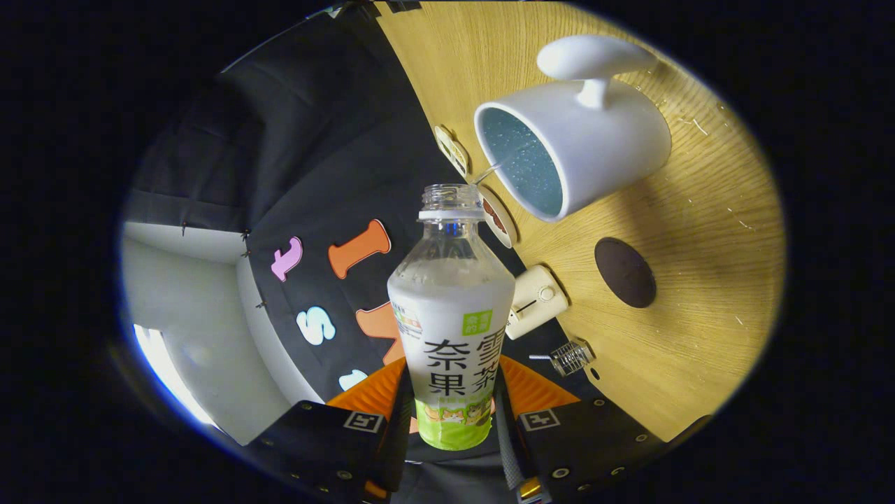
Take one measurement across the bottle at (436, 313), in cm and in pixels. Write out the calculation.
Real size ≈ 4.8 cm
Edge pixels: (392, 306), (505, 325)
Size in pixels = √((505 − 392)² + (325 − 306)²) = 115 px
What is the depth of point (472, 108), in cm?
28.9
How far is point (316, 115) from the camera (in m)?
0.681
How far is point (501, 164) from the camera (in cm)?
12.2
